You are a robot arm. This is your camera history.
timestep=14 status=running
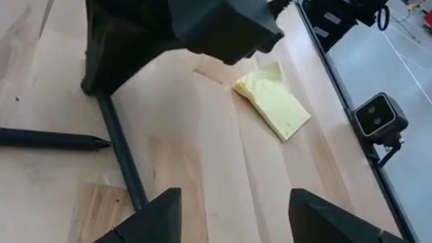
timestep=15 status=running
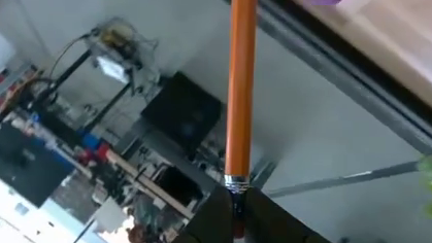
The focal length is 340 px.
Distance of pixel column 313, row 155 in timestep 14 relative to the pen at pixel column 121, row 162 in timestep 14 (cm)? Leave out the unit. 20.5
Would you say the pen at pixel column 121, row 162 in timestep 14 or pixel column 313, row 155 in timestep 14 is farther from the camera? pixel column 313, row 155 in timestep 14
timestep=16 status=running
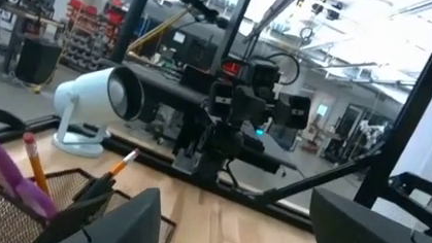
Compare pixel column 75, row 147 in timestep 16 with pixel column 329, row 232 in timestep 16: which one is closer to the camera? pixel column 329, row 232 in timestep 16
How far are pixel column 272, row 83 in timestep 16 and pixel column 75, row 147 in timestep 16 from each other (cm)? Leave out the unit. 40.3
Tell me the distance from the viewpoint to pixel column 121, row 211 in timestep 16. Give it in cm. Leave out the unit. 8.4
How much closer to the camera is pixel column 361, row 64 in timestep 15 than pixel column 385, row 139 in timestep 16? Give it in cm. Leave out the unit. 32.1
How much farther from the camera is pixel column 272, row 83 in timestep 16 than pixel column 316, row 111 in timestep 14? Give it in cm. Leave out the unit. 23.7
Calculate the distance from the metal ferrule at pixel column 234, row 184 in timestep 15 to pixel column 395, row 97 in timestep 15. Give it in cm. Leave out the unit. 36.2
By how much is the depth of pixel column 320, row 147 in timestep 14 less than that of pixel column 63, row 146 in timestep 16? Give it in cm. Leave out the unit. 28.5
